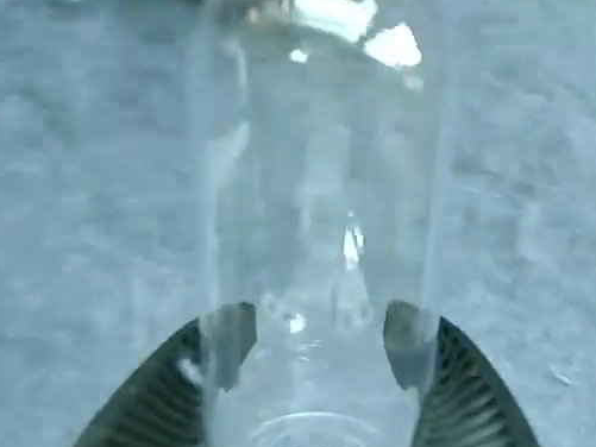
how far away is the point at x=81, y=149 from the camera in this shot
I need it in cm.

21.4 centimeters

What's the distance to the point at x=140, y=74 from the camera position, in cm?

21.1 centimeters

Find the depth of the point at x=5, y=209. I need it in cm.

21.5 centimeters

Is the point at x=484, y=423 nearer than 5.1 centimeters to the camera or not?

no

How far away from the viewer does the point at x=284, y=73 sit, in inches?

6.7 inches

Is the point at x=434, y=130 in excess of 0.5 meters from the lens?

no

